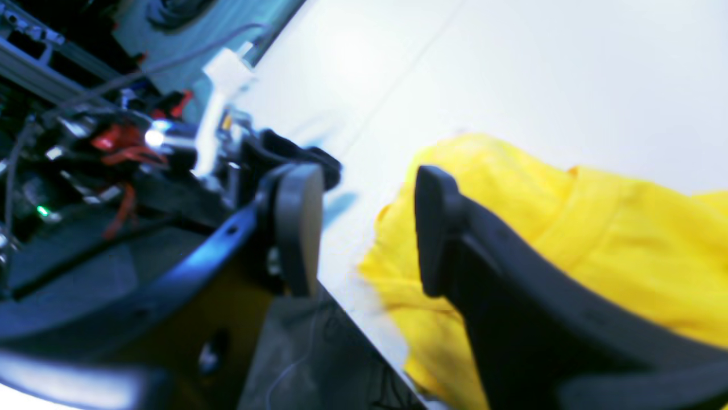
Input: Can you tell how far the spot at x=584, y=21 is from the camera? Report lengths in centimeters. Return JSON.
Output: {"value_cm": 24.4}
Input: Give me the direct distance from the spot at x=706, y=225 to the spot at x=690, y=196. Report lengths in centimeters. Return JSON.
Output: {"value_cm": 1.8}
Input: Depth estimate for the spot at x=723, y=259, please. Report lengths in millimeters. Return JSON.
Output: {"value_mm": 172}
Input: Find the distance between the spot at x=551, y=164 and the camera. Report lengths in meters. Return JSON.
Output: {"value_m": 0.225}
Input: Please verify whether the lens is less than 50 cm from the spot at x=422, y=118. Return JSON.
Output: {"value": true}
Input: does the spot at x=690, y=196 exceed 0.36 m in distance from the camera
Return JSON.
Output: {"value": false}
